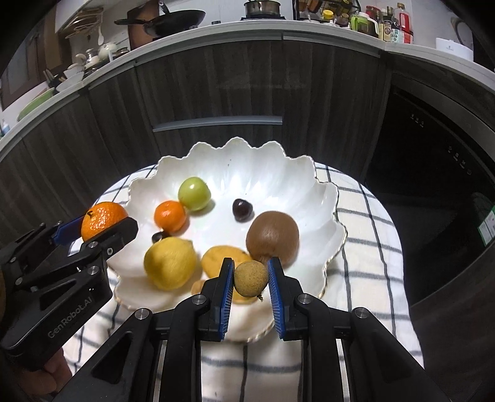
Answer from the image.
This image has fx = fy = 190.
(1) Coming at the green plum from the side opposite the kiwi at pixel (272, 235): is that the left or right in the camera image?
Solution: left
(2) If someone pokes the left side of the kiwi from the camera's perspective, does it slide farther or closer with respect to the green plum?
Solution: farther
